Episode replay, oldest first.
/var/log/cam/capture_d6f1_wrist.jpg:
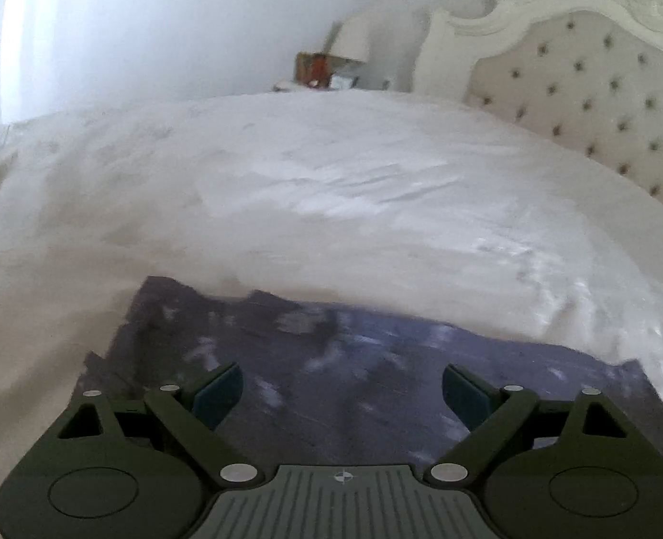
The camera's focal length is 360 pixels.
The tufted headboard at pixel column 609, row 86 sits 934 millimeters from the camera.
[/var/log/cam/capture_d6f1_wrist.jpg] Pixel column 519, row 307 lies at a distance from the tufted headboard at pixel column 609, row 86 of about 1263 millimeters.
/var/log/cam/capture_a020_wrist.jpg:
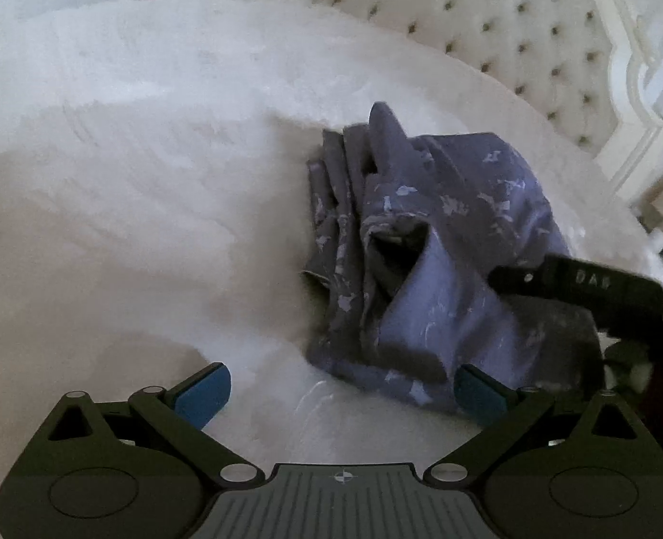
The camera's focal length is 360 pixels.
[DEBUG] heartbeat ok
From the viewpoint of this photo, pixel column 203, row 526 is 45 millimeters away.
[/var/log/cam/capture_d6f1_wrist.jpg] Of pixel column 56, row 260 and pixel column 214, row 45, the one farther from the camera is pixel column 214, row 45.
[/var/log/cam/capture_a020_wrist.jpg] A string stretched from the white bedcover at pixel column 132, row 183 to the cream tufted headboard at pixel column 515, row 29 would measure 1392 millimeters.
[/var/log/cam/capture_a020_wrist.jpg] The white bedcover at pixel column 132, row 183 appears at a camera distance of 233 millimeters.
